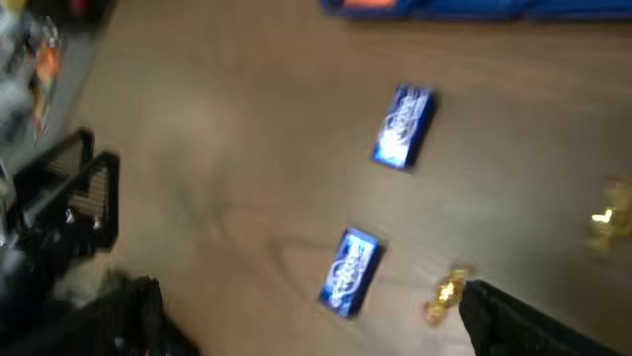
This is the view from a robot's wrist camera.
Compared with the jaws, the blue candy bar at [360, 250] is off to the right.
The fingertips would draw level with the blue candy bar at [360, 250] after a forward move of 6.4 inches.
To center on the gold wrapper at [610, 222], the arm must translate right.
In the pointing direction, the distance still to close between the jaws and the gold wrapper at [610, 222] is 4.7 inches.
